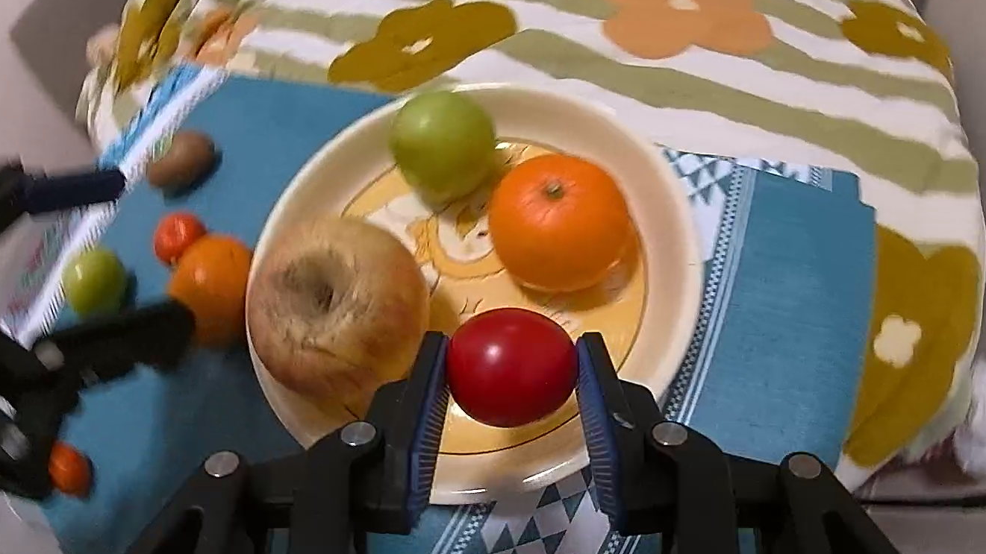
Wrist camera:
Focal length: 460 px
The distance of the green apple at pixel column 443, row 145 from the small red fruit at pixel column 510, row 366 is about 0.118 m.
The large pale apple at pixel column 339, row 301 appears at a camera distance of 0.143 m.
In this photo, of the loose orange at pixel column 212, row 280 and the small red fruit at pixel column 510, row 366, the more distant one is the loose orange.
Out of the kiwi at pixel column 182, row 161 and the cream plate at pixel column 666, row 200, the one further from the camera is the kiwi.
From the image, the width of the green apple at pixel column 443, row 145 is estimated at 0.049 m.
